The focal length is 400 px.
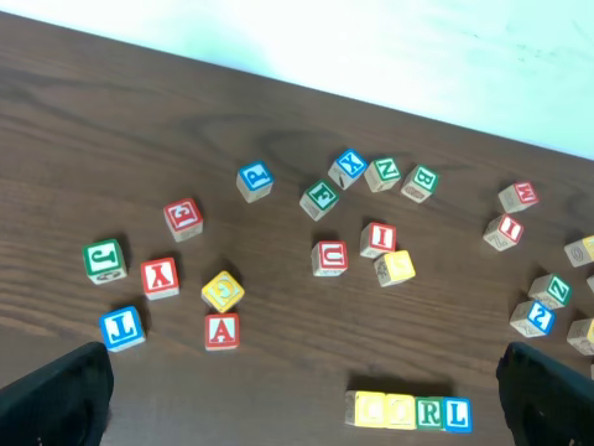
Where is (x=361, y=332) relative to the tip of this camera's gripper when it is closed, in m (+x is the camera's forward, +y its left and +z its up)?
(0.335, -0.069, -0.084)

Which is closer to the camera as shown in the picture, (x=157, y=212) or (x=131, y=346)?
(x=131, y=346)

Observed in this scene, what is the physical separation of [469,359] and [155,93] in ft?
1.568

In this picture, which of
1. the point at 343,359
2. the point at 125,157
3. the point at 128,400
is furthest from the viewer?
the point at 125,157

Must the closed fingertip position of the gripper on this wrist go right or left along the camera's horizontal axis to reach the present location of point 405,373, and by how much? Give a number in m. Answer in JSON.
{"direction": "right", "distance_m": 0.115}

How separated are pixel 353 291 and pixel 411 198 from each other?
5.85 inches

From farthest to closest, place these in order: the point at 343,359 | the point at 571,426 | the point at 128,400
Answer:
the point at 343,359 > the point at 128,400 > the point at 571,426

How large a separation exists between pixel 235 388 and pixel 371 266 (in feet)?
0.643

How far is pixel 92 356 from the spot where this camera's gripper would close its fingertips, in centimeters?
4.6

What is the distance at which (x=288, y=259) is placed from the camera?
0.442 metres

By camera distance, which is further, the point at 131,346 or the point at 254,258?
the point at 254,258

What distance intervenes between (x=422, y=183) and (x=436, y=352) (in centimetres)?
19.4

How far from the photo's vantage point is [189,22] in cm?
46.4

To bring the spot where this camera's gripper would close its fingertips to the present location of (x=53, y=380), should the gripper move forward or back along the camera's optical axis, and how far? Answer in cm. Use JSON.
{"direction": "back", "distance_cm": 2.0}

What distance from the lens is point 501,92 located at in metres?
0.509

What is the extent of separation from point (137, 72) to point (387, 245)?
0.362 meters

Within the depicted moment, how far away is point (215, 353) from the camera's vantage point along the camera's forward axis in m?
0.390

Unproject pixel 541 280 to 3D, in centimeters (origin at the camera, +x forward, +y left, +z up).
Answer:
(48.6, -30.0, -7.1)

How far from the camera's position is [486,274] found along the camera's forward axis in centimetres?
49.3

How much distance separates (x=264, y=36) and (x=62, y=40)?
0.798 feet

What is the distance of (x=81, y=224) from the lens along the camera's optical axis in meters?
0.407

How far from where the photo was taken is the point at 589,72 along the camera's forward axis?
465 mm

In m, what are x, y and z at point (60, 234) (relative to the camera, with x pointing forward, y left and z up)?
(0.399, 0.235, -0.012)

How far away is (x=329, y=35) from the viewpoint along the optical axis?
1.503ft

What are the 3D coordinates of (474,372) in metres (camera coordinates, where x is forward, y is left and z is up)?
(0.442, -0.197, -0.166)

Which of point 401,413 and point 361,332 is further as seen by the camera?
point 361,332

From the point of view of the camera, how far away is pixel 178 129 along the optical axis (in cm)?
47.1
